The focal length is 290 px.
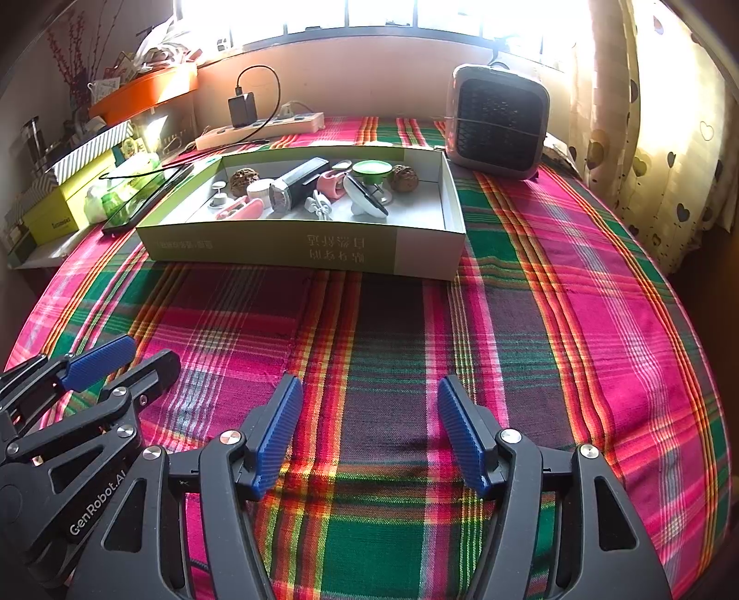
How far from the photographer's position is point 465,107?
9.33 inches

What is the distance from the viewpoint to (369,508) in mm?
91

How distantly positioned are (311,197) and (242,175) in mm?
77

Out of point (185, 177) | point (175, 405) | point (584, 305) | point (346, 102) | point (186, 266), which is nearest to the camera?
point (175, 405)

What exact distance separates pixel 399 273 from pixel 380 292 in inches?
0.67

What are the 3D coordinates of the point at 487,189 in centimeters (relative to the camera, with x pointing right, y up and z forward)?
(12.5, 12.5, 26.0)

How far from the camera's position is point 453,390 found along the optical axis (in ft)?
0.324

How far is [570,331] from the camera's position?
0.473ft

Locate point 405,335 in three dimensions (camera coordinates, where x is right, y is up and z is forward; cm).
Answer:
(2.0, -1.3, 14.6)

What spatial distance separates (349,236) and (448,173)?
0.109 metres

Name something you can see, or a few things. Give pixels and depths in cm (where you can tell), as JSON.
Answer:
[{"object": "white cable", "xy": [319, 205]}, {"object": "green lid", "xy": [372, 166], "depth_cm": 21.4}, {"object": "walnut", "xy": [243, 182], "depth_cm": 23.1}, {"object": "grey torch", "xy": [295, 184], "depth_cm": 21.2}]

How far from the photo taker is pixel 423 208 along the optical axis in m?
0.224

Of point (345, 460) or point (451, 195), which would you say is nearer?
point (345, 460)

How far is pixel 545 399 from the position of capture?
0.118 meters

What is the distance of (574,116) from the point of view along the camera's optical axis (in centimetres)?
33.4

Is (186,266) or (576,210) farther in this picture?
(576,210)

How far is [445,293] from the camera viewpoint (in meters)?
0.165
